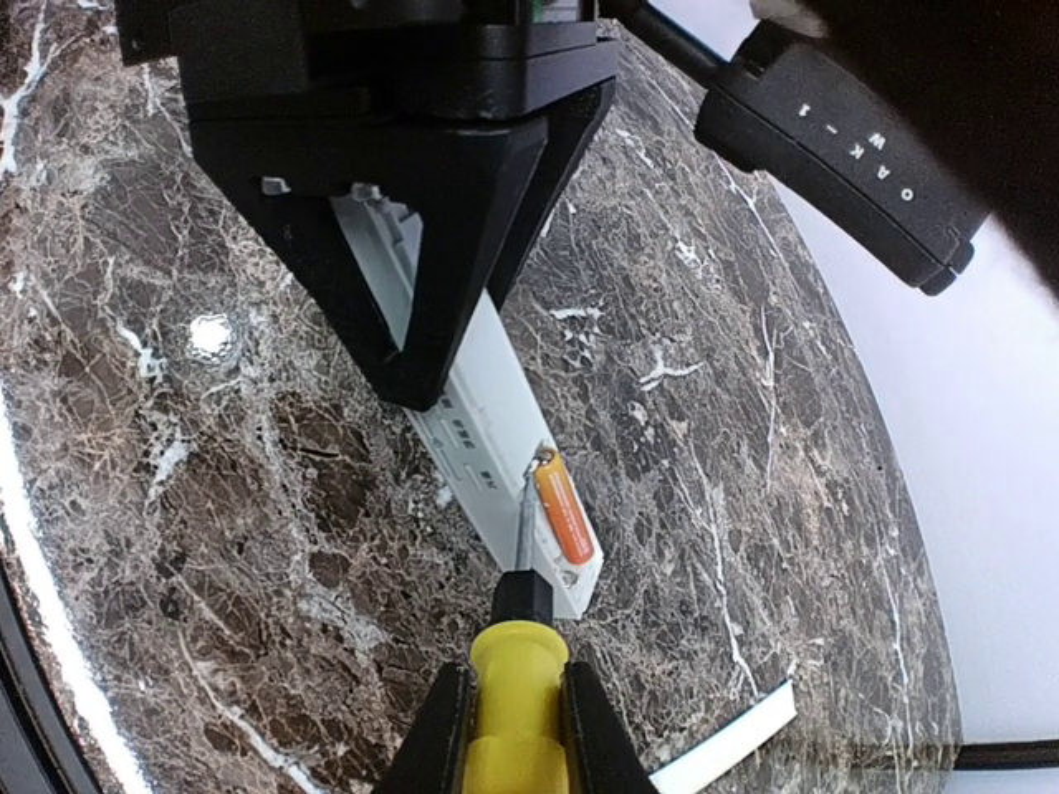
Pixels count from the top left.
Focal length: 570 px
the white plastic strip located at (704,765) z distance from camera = 28 cm
